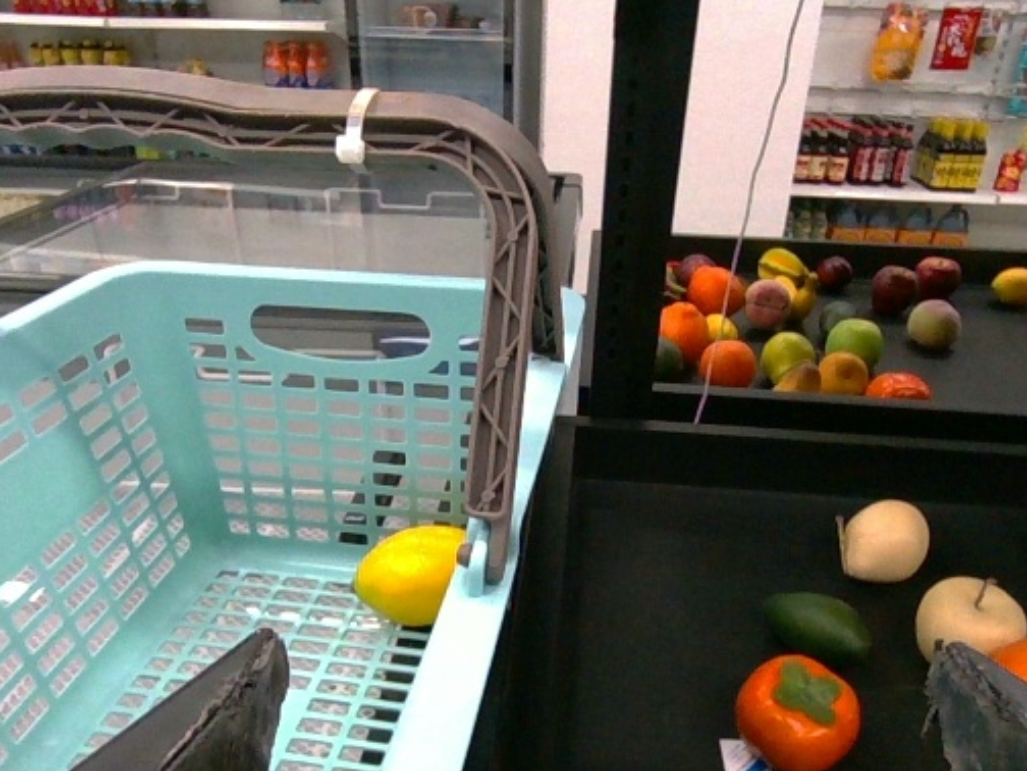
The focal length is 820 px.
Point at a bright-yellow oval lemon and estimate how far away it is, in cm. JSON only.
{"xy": [410, 574], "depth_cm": 45.1}
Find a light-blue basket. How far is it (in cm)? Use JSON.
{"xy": [129, 504], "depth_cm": 46.2}
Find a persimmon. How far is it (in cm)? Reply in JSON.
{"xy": [797, 712], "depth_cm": 57.2}
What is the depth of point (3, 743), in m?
0.368
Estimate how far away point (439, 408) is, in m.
0.460
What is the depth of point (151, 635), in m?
0.462
